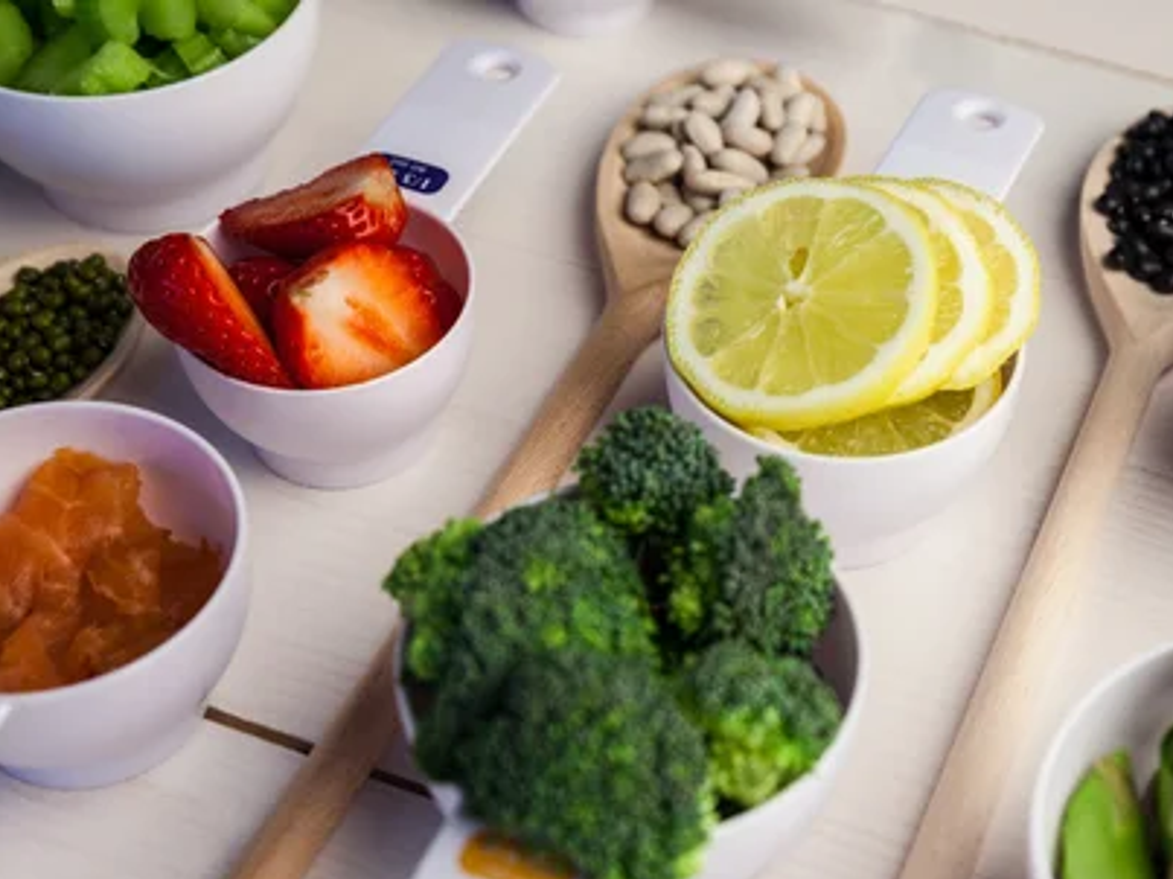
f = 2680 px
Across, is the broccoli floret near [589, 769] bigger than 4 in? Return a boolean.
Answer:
False
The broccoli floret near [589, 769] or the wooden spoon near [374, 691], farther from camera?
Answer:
The wooden spoon.
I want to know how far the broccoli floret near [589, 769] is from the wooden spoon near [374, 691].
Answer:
10.9 cm.
